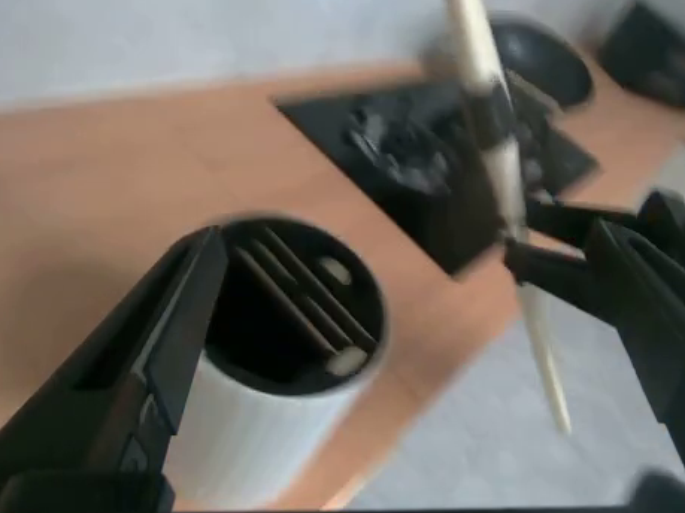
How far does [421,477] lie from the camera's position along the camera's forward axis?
1.29 m

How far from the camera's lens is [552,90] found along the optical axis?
1034 mm

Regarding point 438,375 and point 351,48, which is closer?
point 438,375

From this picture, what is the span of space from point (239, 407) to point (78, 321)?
0.26m

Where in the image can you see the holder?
[275,358]

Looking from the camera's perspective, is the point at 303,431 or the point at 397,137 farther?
the point at 397,137

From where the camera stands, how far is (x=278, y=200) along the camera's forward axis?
668mm

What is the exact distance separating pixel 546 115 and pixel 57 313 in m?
0.88

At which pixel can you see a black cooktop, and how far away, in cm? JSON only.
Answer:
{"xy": [417, 151], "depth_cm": 82.2}

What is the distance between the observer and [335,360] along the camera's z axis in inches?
11.39

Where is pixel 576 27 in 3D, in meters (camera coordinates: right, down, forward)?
(0.764, -0.746, 1.519)

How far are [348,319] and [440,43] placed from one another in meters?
0.92

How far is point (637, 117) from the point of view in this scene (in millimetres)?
1403

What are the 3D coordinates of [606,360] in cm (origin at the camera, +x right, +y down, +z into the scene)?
(104.5, 40.8, 183.1)

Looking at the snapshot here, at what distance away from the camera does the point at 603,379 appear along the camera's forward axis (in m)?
1.78

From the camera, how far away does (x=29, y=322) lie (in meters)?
0.44

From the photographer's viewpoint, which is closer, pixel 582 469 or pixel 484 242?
pixel 484 242

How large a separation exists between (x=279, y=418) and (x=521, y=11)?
1.30m

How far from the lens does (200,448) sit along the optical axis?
0.31 m
